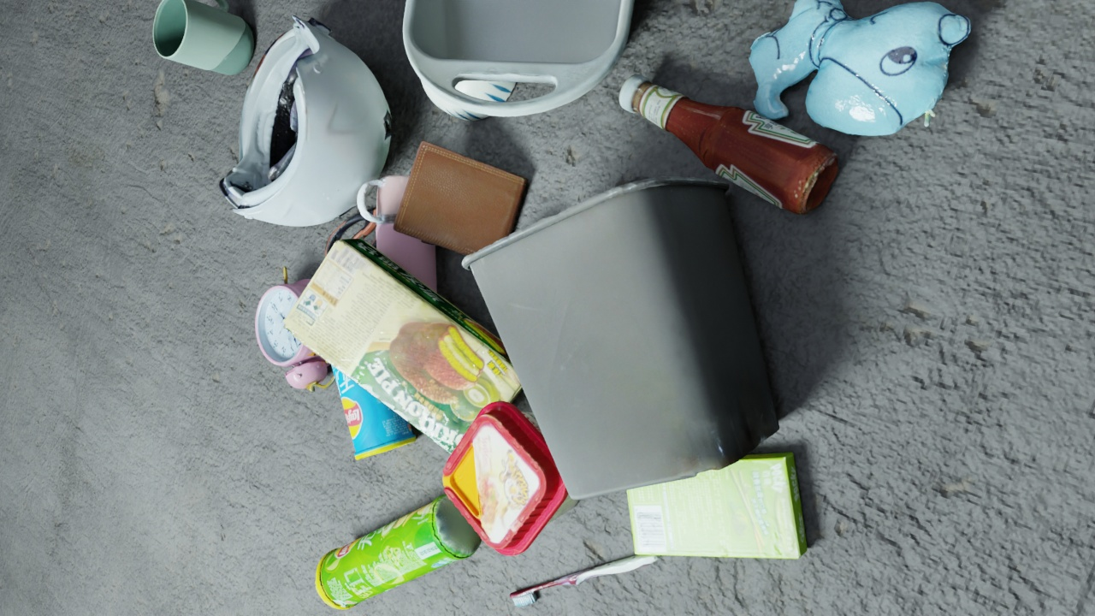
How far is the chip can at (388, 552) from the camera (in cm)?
88.6
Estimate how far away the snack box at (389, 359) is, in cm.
81.1
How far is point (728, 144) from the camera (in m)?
0.652
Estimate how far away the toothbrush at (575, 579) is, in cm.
78.2
